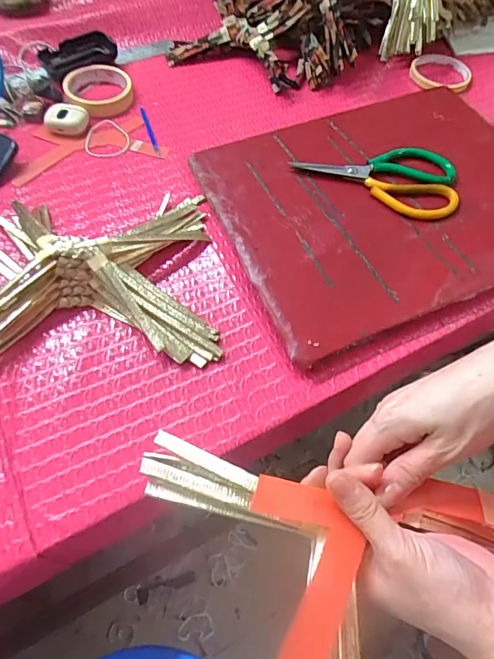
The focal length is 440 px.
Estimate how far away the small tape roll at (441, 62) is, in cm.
66.0
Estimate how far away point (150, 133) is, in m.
0.58
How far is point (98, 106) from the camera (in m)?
0.60
